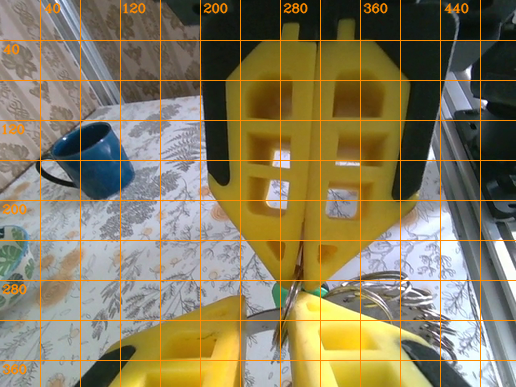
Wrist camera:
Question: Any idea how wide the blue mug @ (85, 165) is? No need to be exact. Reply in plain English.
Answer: Maybe 12cm.

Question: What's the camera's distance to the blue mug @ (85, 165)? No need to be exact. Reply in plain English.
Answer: Close to 43cm.

